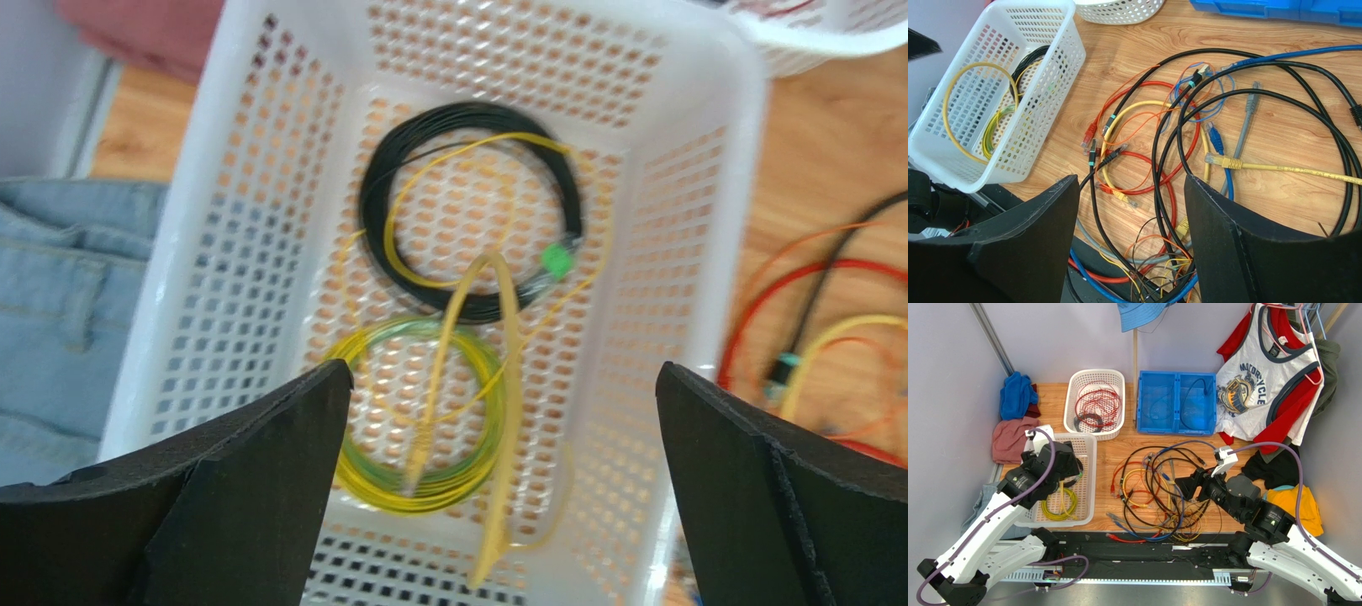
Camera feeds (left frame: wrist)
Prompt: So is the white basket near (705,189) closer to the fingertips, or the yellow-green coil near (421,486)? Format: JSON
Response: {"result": "white basket"}

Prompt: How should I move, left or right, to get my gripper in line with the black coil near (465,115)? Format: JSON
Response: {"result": "left"}

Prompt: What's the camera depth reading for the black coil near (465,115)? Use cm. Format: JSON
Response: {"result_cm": 35.0}

